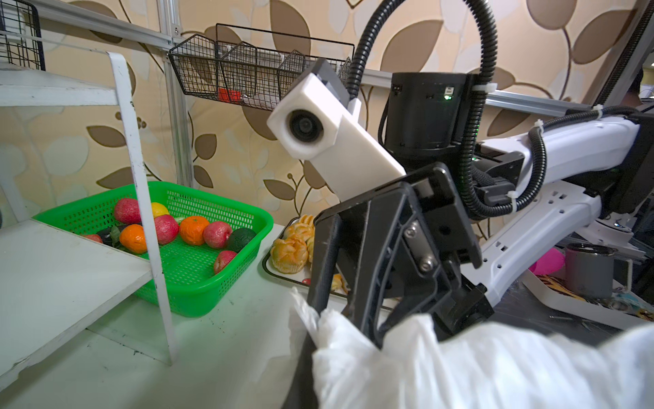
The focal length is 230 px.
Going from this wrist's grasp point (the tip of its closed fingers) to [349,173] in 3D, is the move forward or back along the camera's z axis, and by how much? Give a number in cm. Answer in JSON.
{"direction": "forward", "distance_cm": 5.9}

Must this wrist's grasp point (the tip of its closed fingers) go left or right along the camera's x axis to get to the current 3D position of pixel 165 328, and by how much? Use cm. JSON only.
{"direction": "left", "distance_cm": 20.5}

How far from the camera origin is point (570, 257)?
575 mm

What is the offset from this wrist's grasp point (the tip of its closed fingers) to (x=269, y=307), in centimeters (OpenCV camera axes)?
(-10.6, 13.1, 33.4)

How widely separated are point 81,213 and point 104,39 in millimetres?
346

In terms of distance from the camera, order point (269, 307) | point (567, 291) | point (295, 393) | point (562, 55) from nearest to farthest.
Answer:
point (295, 393) < point (269, 307) < point (562, 55) < point (567, 291)

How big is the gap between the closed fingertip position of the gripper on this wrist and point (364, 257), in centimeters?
3.7

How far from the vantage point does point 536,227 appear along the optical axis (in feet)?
1.065

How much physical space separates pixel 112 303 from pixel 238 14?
0.637 m

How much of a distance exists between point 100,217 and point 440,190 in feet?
2.152

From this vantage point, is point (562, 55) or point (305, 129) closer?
point (305, 129)

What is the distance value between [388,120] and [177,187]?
0.576 m

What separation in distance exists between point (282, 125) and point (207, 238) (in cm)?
46.5

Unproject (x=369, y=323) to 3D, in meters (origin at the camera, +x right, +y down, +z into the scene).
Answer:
(0.018, 0.046, 0.095)

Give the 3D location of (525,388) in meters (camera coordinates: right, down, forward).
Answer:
(0.042, 0.036, 0.048)

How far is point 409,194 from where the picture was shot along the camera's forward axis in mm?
128

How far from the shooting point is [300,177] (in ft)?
2.280

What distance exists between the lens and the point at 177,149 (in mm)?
712

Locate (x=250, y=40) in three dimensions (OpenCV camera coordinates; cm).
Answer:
(-19.3, -38.7, 57.5)

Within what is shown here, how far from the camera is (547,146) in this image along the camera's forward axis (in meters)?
0.236

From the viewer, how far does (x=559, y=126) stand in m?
0.256

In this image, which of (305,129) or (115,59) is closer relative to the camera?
(305,129)

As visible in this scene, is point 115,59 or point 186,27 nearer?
point 115,59

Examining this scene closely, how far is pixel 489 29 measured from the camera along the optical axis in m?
0.132

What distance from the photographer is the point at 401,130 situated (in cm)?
18.5

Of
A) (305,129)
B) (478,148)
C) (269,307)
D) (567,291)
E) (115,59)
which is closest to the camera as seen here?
(305,129)

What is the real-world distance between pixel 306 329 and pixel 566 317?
0.736m
